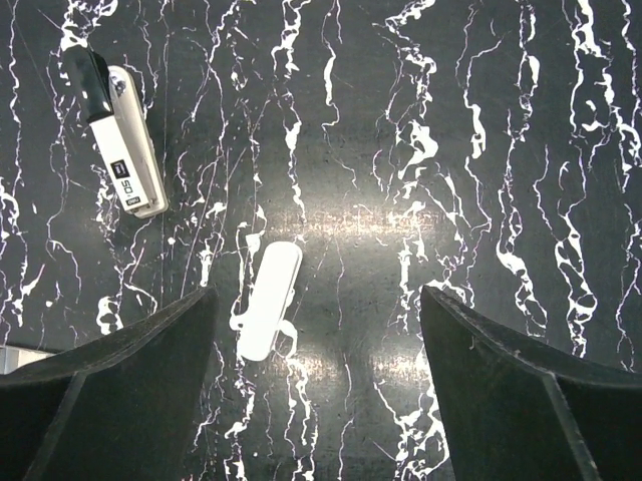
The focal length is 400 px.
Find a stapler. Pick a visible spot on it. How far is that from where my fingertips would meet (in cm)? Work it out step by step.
Where the fingertips would meet: pixel (317, 296), depth ~ 14.9 cm
Stapler: pixel (105, 89), depth ~ 34.0 cm
Forward = object depth - fingertip depth = 34.0 - 14.9 = 19.1 cm
Right of the fingertips ~ -18.7 cm
Down from the fingertips ~ -15.5 cm
Distance = sqrt(forward**2 + right**2 + down**2) = sqrt(19.1**2 + (-18.7)**2 + (-15.5)**2) = 30.9 cm
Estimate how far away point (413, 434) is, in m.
0.365
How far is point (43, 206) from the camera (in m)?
0.387
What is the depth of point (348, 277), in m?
0.374
